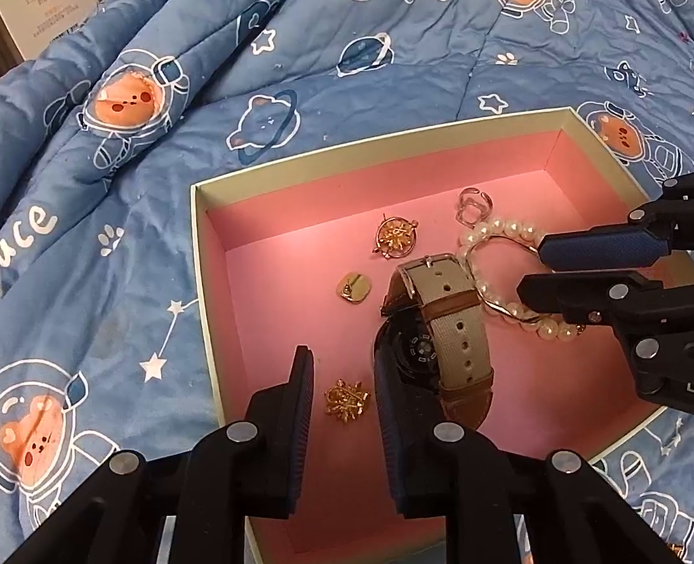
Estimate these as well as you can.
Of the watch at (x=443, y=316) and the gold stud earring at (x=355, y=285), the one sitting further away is the gold stud earring.
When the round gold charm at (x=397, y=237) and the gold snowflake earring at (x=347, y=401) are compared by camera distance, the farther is the round gold charm.
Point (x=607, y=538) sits 48 millimeters from the camera.
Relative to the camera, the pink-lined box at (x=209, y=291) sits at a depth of 135 millimeters.
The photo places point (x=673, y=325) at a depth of 84 millimeters.
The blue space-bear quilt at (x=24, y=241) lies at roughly 155 millimeters from the camera.
